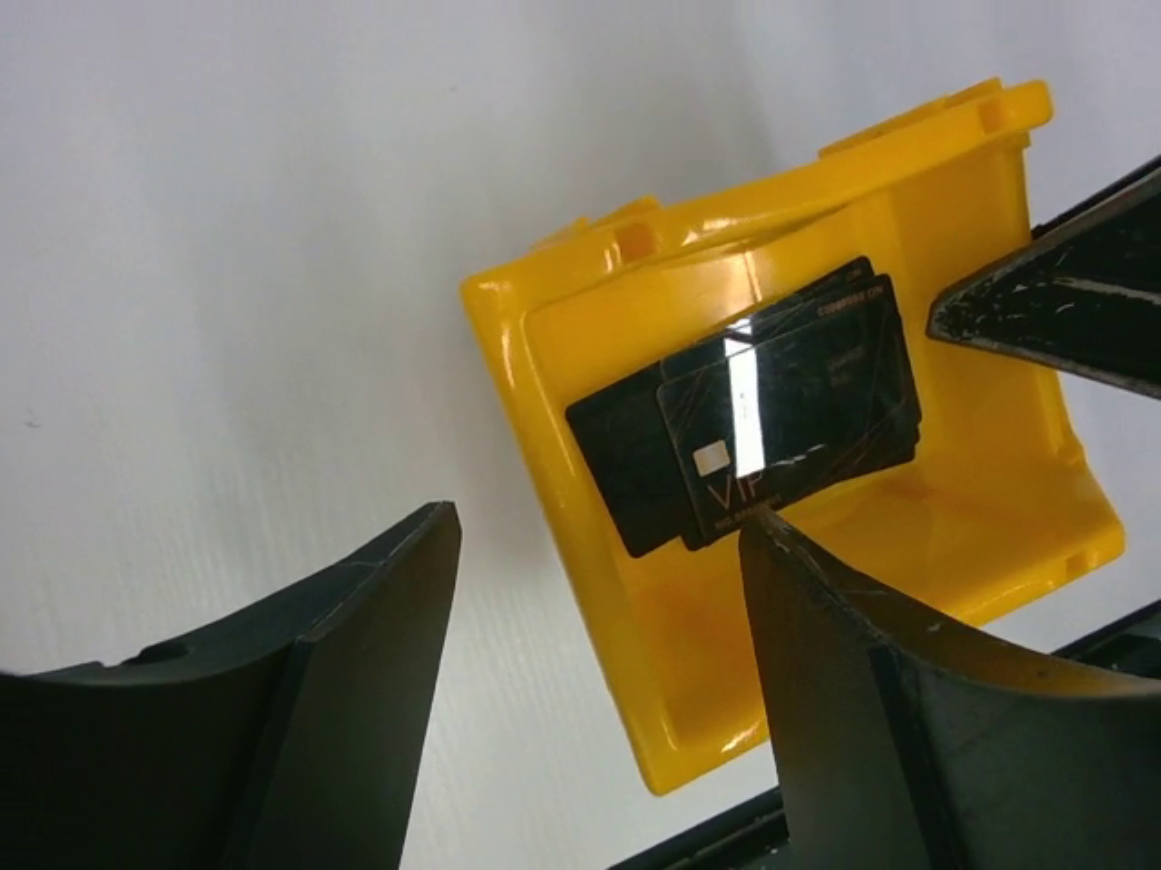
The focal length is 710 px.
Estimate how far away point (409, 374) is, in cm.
26.8
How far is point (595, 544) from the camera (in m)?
0.155
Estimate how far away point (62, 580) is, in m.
0.229
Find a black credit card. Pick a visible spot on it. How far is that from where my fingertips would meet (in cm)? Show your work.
Where the fingertips would meet: at (589, 523), depth ≈ 14.9 cm
Black credit card: at (804, 388), depth ≈ 22.7 cm
Ahead = object depth - fingertip depth = 22.7 - 14.9 = 7.8 cm
Right of the fingertips ≈ 6.9 cm
Down from the fingertips ≈ -3.3 cm
Distance = √(ahead² + right² + down²) = √(7.8² + 6.9² + (-3.3)²) = 10.9 cm
